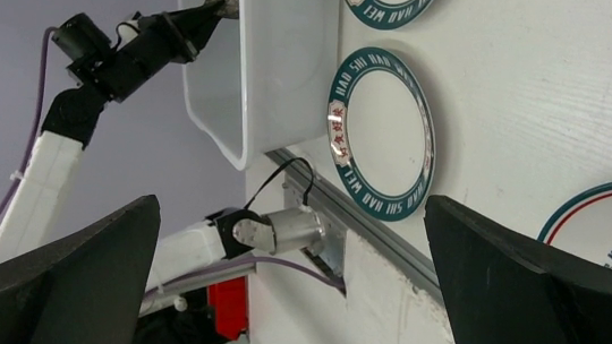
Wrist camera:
[INFO] range to the bin from gripper tips: 38.6 centimeters
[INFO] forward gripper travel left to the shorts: Not found
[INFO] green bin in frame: No
